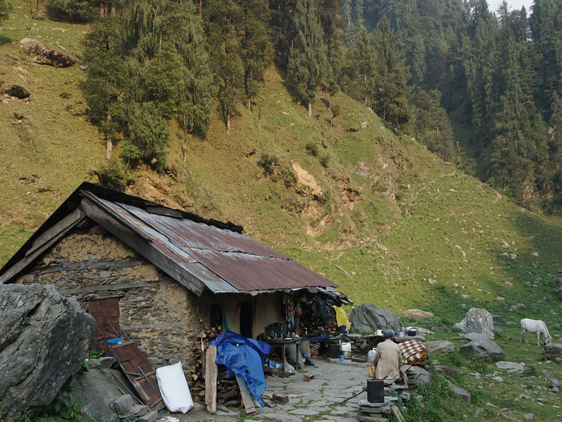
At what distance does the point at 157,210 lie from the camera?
48.7 ft

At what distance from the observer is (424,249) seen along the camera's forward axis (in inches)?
1740

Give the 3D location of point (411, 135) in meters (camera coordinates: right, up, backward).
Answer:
(16.31, 9.34, -60.56)

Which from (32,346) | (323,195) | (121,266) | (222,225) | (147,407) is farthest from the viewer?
(323,195)

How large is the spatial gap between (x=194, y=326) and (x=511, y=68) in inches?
3378

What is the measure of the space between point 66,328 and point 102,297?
3.32 m

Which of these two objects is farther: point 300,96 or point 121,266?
point 300,96

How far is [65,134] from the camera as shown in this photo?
3027 cm

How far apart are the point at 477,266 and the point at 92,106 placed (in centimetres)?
3540

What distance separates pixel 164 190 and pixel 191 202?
2.03m

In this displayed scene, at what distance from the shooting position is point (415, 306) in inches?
1344

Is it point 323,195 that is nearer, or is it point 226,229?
point 226,229

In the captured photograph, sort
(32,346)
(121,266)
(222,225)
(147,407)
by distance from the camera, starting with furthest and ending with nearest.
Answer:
1. (222,225)
2. (121,266)
3. (147,407)
4. (32,346)

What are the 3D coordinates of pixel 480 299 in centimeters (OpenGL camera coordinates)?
(1581, -708, -3745)

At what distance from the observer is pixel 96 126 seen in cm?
3183

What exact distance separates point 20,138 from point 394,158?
1506 inches

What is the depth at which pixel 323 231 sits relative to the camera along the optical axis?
39.7 metres

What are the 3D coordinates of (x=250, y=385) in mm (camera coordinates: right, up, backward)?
(-723, -4090, -10464)

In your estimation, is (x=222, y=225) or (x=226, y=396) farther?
(x=222, y=225)

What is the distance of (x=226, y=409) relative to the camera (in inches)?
400

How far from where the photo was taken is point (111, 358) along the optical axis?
32.2ft

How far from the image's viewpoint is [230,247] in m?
15.8

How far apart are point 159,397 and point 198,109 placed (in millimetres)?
29571
